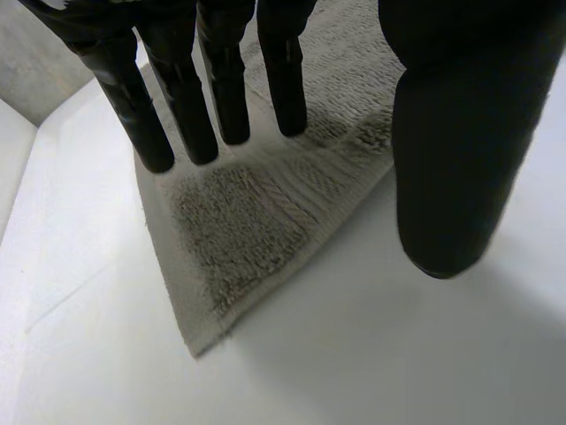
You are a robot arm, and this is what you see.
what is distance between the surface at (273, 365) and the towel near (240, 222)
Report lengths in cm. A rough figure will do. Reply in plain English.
Roughly 7 centimeters.

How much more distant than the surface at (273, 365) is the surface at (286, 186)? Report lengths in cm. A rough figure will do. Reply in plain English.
Approximately 5 centimeters.

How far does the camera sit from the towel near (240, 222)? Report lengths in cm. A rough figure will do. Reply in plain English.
Close to 17 centimeters.

